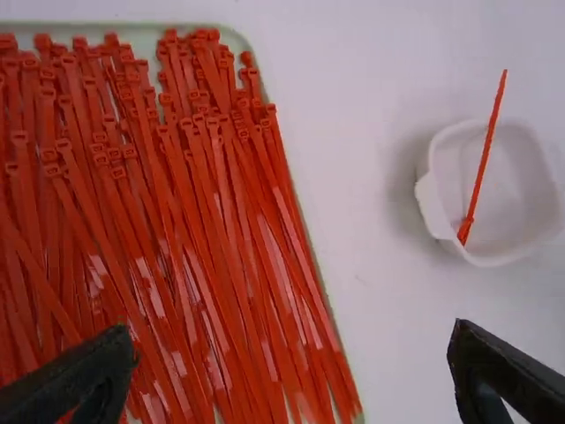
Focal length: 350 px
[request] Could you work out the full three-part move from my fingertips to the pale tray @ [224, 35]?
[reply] left by 5.8 cm, up by 8.2 cm, forward by 26.9 cm
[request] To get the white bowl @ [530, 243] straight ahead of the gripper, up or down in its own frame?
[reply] down
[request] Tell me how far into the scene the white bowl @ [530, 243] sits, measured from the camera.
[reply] 36.1 cm
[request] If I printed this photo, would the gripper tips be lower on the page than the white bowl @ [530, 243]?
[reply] yes
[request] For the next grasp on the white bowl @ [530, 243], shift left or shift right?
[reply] right
